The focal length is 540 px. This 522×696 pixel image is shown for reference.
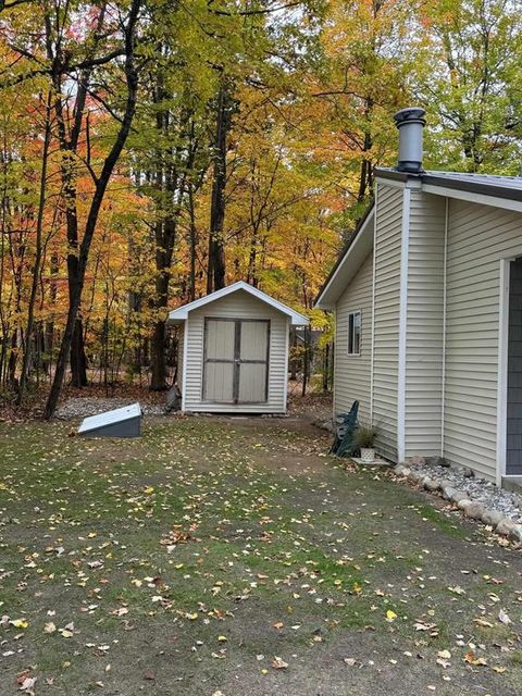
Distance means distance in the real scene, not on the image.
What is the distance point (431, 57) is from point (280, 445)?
34.6 ft

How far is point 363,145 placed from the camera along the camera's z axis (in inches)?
563

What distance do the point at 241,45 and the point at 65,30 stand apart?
177 inches

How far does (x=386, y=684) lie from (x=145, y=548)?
2143 millimetres

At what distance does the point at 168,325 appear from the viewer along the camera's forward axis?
15922mm

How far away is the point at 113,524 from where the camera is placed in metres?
4.57

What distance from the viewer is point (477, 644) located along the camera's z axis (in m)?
2.79

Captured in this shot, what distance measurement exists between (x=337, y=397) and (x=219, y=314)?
3154mm

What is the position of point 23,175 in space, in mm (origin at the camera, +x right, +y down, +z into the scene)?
(-4919, -3569, 11242)

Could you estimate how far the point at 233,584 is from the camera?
347 cm

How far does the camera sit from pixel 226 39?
23.9 ft

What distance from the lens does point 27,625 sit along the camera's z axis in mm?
2887

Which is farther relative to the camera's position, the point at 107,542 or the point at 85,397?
the point at 85,397

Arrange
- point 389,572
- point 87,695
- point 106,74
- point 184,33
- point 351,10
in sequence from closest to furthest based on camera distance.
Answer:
point 87,695, point 389,572, point 184,33, point 106,74, point 351,10

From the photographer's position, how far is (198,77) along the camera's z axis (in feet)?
26.2

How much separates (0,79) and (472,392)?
800 cm

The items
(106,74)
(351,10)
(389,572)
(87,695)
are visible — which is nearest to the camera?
(87,695)

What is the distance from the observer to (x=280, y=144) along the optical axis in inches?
557

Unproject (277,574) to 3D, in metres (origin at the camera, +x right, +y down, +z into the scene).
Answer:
(0.11, 1.52, 3.63)

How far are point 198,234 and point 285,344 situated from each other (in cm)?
644

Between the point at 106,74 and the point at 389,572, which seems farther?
the point at 106,74

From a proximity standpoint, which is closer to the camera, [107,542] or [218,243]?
[107,542]

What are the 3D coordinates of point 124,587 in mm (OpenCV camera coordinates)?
(-850, 1493, 3381)
